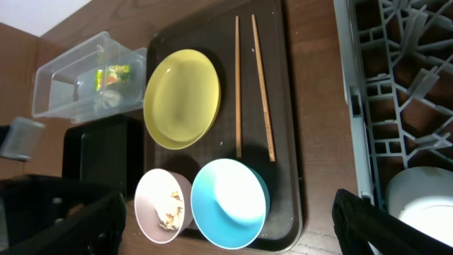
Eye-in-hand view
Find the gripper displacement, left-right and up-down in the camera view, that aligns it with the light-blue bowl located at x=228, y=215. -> right 0.6 cm, then down 20.3 cm
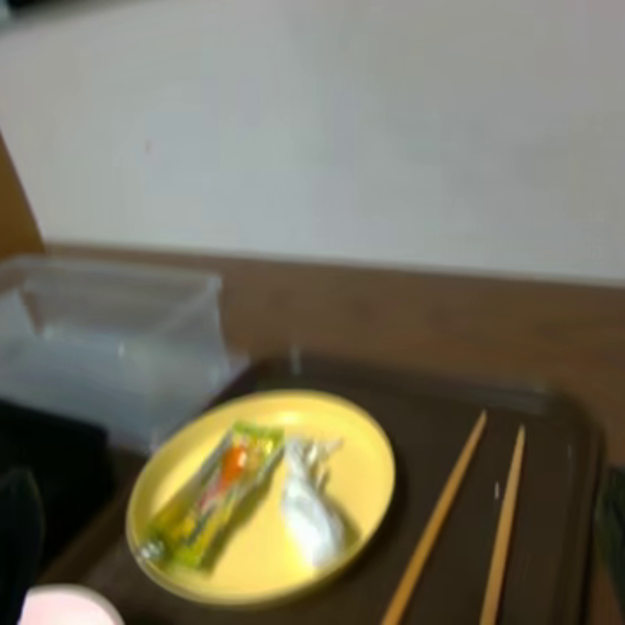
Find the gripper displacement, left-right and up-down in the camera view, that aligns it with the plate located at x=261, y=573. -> left 2.9 cm, then down 21.8 cm
